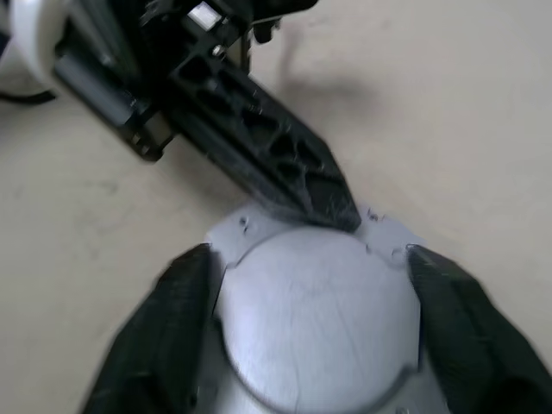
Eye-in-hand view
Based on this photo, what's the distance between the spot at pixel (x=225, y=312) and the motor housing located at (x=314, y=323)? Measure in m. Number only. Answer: 0.023
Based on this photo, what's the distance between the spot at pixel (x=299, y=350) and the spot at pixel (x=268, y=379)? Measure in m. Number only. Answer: 0.010
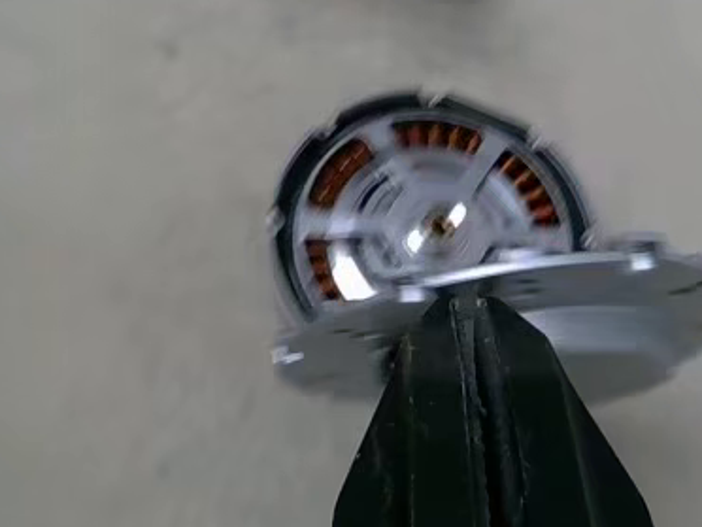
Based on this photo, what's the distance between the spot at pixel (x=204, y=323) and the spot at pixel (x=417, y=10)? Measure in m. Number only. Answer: 0.130
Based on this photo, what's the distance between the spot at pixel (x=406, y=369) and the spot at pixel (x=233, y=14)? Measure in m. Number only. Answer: 0.192
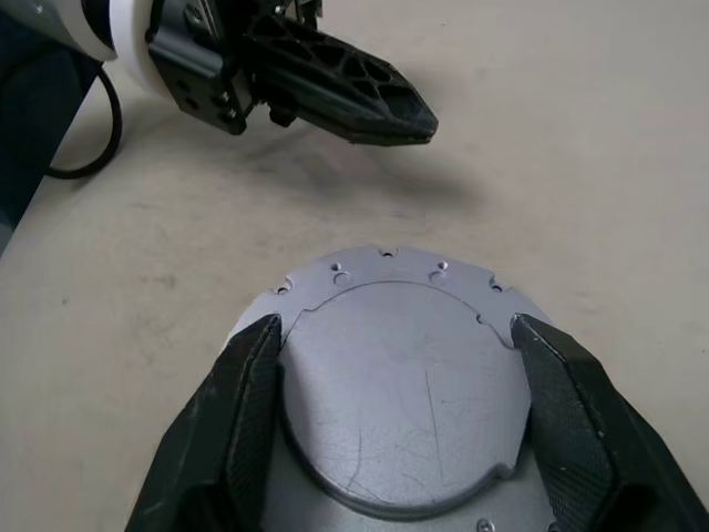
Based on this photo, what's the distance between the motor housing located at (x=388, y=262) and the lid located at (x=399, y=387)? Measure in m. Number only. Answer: 0.039
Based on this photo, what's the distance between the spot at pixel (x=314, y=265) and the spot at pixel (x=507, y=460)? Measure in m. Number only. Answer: 0.068
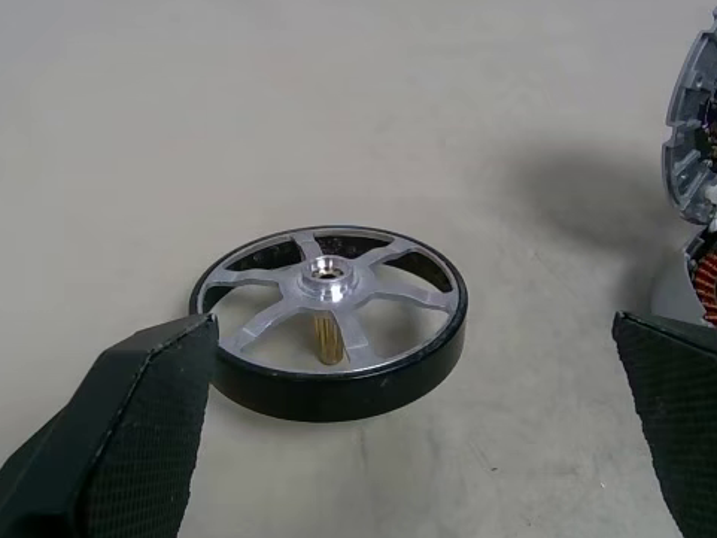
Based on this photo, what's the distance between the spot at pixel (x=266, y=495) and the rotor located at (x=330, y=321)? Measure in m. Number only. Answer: 0.047
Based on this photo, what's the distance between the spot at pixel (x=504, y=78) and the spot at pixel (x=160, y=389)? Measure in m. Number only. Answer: 0.303
